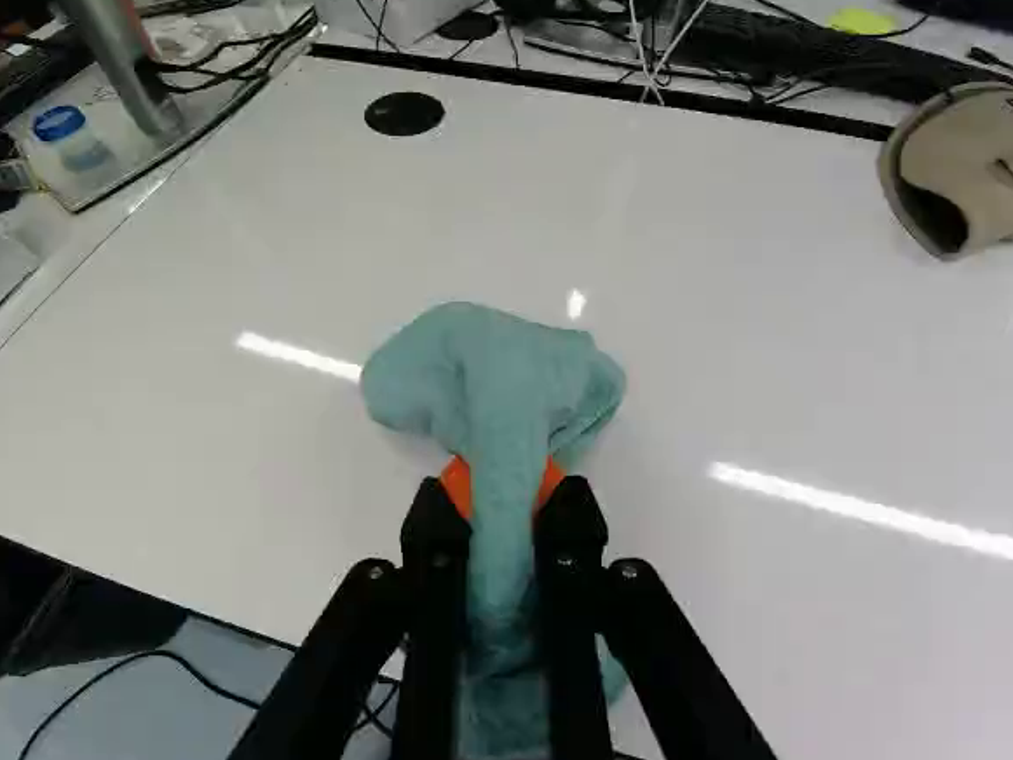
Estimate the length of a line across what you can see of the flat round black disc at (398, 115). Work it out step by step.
Physical size ≈ 8.8 cm
Endpoints: (365, 115), (443, 115)
Size in pixels = 443 - 365 = 78 px
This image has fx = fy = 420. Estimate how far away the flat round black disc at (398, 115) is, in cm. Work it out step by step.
Depth = focal length * physical size / size in pixels = 420 * 8.8 / 78 = 47.4 cm
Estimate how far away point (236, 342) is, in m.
0.316
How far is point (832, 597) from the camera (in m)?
0.232
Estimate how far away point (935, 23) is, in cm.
59.1
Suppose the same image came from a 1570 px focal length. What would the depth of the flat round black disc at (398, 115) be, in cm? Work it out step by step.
Depth = focal length * physical size / size in pixels = 1570 * 8.8 / 78 = 177.1 cm
